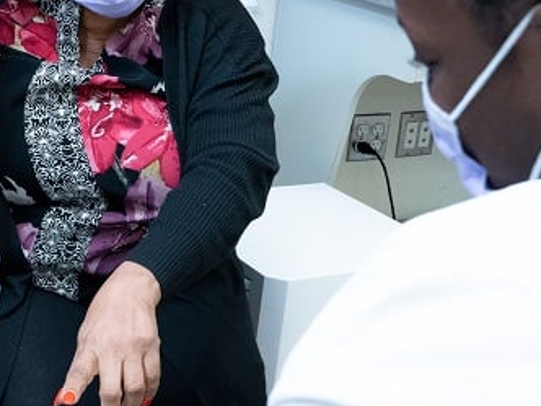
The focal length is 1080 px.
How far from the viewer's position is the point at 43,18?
1.47 m

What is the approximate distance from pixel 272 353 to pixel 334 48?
92 centimetres

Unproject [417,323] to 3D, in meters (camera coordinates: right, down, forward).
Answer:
(0.07, 0.06, 0.56)

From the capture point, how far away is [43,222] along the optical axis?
56.9 inches

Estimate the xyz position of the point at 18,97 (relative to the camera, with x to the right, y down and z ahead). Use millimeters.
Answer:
(-338, -141, 1419)

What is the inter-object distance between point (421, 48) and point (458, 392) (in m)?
0.25

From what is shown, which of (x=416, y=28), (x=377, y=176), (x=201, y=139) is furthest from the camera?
(x=377, y=176)

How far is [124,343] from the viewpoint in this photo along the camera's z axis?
1181mm

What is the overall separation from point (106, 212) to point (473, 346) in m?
0.97

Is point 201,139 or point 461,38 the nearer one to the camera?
point 461,38

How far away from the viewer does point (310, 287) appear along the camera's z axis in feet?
5.67

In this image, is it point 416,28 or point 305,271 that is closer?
point 416,28

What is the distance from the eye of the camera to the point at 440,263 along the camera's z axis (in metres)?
0.56

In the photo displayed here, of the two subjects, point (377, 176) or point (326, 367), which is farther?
point (377, 176)

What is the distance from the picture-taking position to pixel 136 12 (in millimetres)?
1479

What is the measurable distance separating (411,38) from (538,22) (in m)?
0.11

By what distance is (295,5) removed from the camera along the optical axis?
101 inches

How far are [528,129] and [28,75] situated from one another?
910 mm

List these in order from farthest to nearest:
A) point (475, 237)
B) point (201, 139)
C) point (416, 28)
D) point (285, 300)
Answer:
point (285, 300) > point (201, 139) > point (416, 28) > point (475, 237)

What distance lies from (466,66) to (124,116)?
2.81 ft

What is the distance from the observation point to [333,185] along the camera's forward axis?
8.82 ft

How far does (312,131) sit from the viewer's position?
8.50 feet

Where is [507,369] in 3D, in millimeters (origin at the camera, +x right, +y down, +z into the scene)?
(110, 77, 530)
